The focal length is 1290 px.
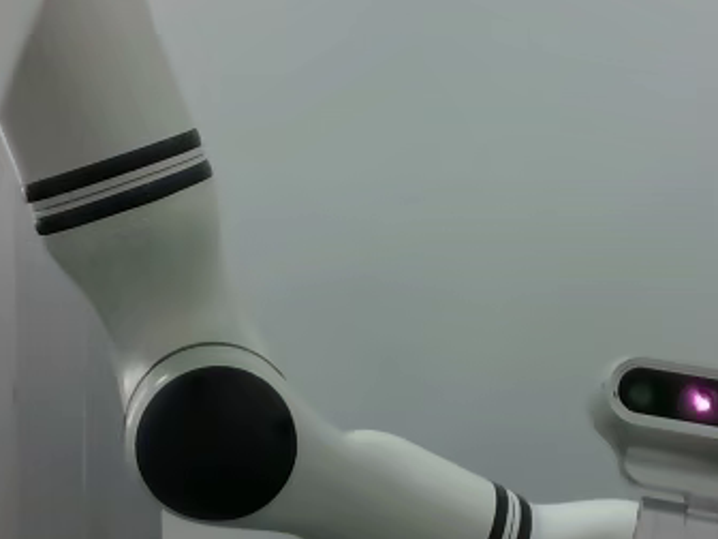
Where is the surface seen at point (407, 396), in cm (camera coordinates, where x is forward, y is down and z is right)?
(80.7, 8.0, 3.0)

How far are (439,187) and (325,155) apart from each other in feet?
0.25

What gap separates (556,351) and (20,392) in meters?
2.00

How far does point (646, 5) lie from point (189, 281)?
0.37 metres

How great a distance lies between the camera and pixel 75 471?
282.4 centimetres

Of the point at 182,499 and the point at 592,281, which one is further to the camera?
the point at 592,281

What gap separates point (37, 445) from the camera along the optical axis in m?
2.65

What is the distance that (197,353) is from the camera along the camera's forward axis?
1.741 feet

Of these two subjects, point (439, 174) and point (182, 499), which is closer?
point (182, 499)

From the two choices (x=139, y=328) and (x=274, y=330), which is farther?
(x=274, y=330)

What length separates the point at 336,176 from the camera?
0.82 metres

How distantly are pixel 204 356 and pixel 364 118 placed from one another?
0.32 meters

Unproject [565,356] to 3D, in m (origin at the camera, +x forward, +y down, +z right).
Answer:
(0.780, 0.053, 0.125)

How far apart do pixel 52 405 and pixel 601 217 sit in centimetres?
212.9

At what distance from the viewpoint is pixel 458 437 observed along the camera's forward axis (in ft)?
2.62

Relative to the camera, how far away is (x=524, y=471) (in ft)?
2.58

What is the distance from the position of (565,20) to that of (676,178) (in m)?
0.12

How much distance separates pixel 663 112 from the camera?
0.77 meters

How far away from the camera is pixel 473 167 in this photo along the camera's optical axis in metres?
0.80

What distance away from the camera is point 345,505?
1.761 ft

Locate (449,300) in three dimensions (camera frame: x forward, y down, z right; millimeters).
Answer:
(801, 19, 56)
